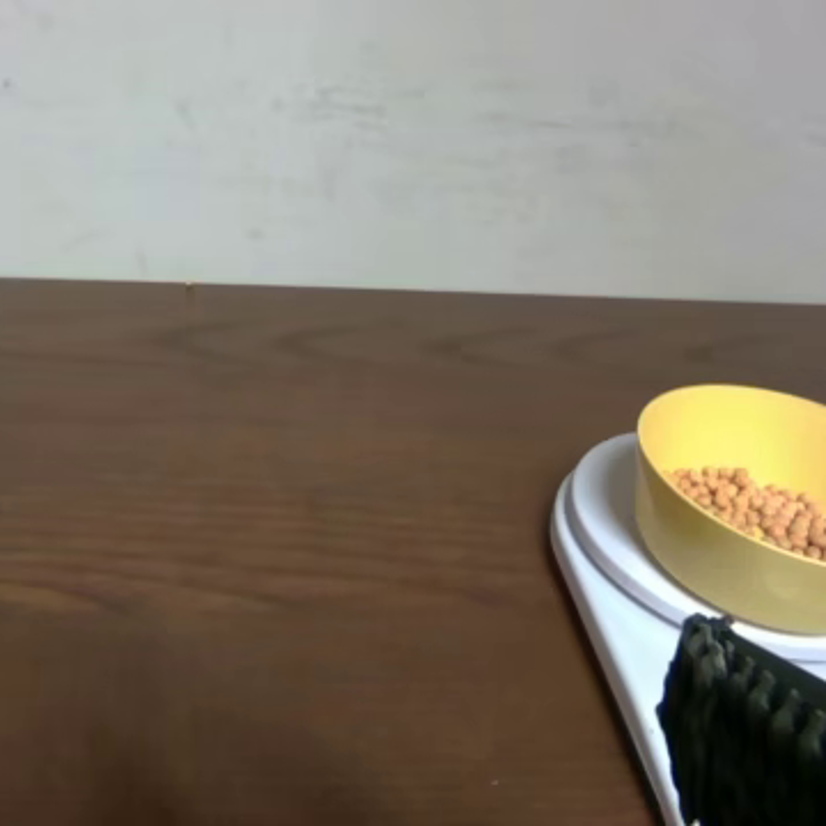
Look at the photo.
In 3D, how far are the fingertips from the bowl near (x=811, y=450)?
12.9 inches.
